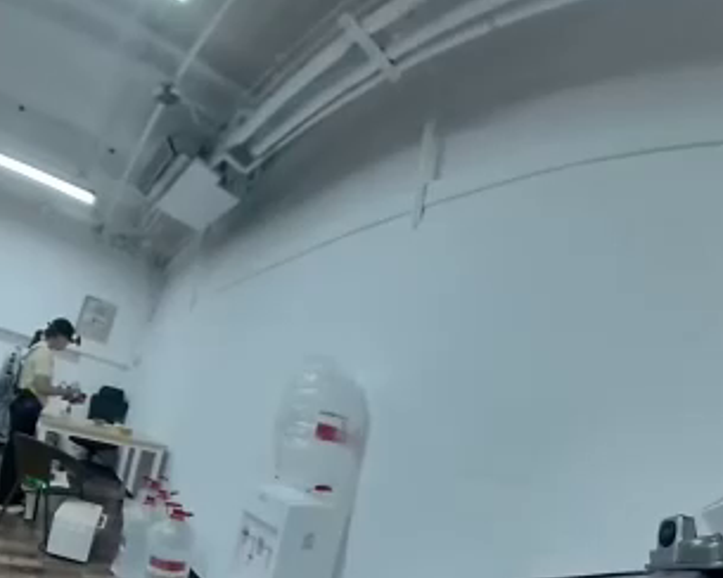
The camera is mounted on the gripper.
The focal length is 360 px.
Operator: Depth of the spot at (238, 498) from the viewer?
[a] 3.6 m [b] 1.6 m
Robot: b
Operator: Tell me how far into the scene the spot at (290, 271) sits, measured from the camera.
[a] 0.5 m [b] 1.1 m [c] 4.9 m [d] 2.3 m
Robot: d
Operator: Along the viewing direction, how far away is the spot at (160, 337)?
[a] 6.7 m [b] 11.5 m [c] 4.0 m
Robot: c
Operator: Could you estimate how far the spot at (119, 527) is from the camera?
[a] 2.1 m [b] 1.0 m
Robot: a
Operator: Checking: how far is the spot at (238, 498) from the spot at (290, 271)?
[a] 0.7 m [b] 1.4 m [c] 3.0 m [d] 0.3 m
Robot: b
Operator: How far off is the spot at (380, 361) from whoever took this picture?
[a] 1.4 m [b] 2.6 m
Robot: a
